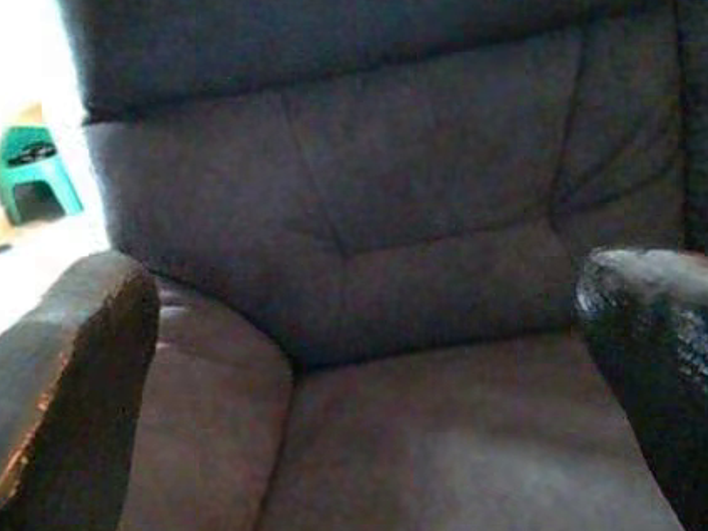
[INFO] the spot at (x=282, y=108) depth: 29.1 inches.
[INFO] depth excess of the spot at (x=218, y=494) over the spot at (x=0, y=372): 19.1 inches.
[INFO] farther from viewpoint the spot at (x=362, y=243) vs the spot at (x=564, y=506): The spot at (x=362, y=243).
[INFO] spatial distance the spot at (x=0, y=372) to the spot at (x=218, y=494): 20.5 inches.
[INFO] estimated depth of the spot at (x=544, y=493): 20.9 inches.
